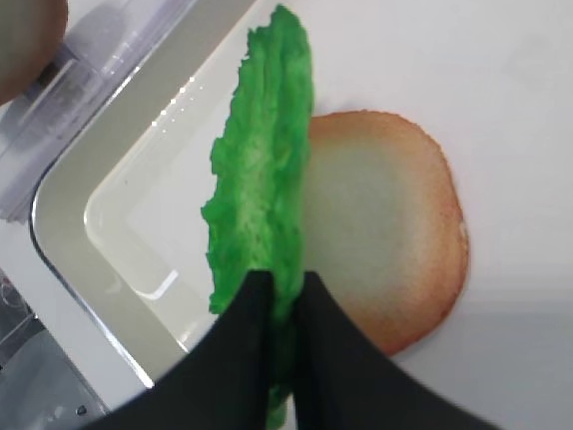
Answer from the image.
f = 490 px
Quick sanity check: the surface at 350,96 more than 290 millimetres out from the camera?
Nope
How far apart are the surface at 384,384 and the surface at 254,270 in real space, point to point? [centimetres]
5.4 centimetres
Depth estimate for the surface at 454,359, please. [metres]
0.190 metres
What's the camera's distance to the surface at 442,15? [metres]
0.208 metres
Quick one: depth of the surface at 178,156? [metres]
0.231 metres
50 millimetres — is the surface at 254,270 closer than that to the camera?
Nope
